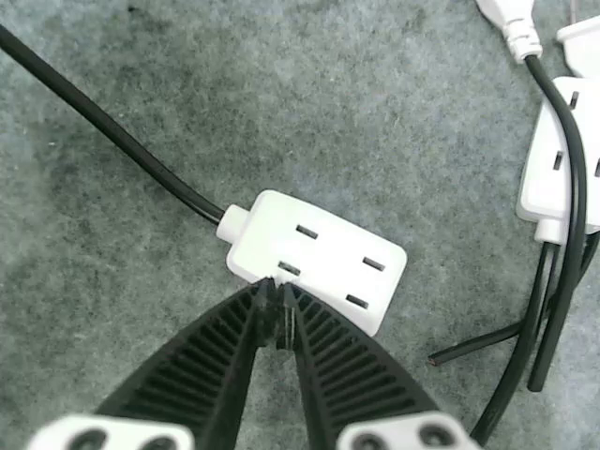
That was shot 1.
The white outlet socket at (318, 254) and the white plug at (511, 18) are 11.6 centimeters apart.
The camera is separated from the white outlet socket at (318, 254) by 13.2 centimeters.
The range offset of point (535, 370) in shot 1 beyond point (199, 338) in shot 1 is 5.4 centimeters.
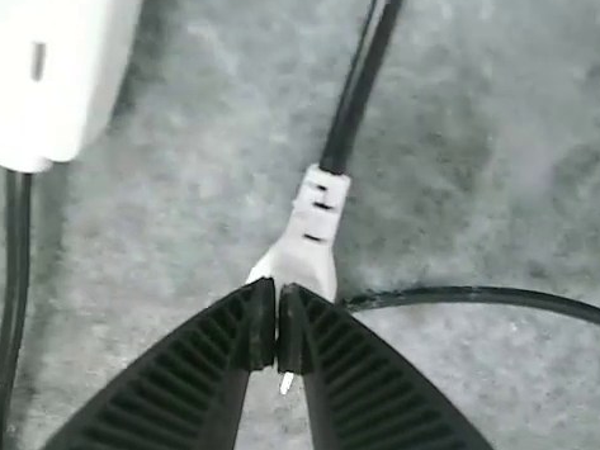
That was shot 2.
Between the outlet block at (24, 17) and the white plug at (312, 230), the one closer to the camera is the outlet block.
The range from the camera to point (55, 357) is 15.8 centimeters.
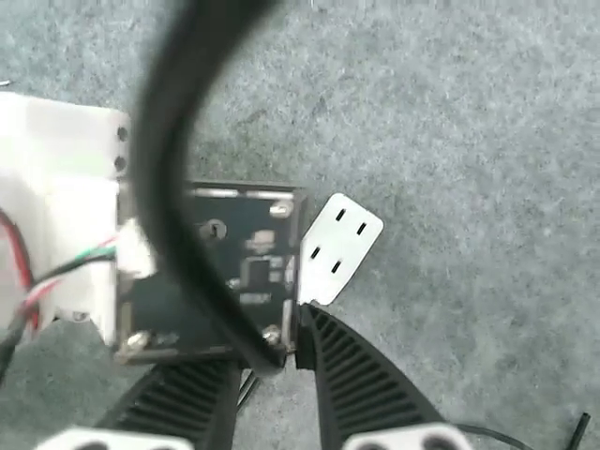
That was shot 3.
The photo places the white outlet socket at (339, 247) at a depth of 22.5 centimeters.
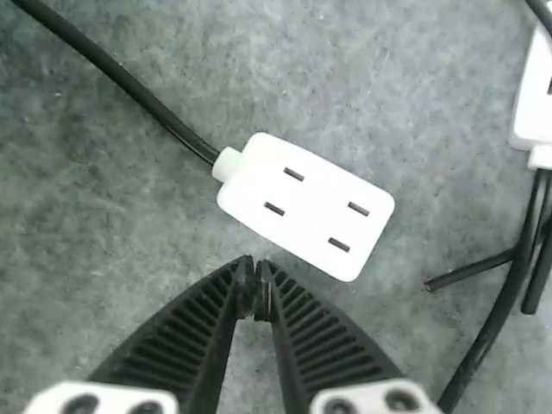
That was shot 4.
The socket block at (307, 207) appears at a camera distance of 12.9 centimeters.
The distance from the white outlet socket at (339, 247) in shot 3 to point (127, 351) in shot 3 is 14.7 centimeters.
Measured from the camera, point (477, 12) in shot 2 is 11.0 centimeters away.
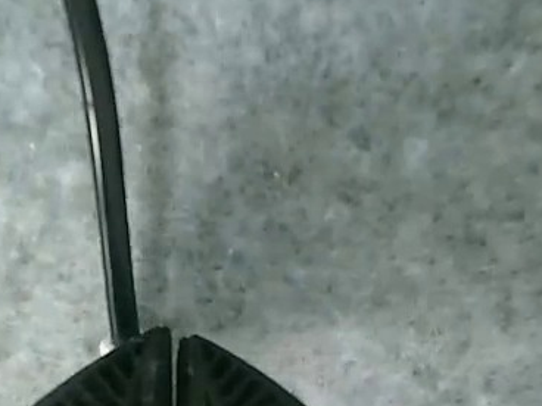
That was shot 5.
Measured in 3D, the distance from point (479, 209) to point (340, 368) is 4.1 centimeters.
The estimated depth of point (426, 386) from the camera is 13.8 centimeters.
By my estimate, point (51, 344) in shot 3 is 22.2 centimeters from the camera.
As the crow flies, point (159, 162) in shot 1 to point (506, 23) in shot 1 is 13.7 centimeters.
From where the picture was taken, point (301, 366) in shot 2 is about 11.3 centimeters away.
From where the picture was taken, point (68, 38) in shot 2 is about 9.7 centimeters away.
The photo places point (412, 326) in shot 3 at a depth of 22.4 centimeters.
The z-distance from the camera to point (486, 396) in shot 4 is 14.5 centimeters.
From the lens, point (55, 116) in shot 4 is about 13.4 centimeters away.
